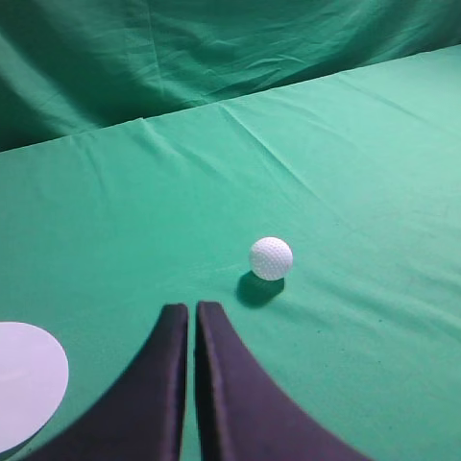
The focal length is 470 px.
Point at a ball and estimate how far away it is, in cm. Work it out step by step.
Location: (272, 258)
Edge pixels: (271, 237), (271, 280)
Size in the image = 280 − 237 = 43 px
Real size ≈ 3.6 cm
Distance from the camera = focal length × real size / size in the image = 470 × 3.6 / 43 = 39.3 cm
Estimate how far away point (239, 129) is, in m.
0.604
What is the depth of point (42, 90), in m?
0.583
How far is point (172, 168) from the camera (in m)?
0.548
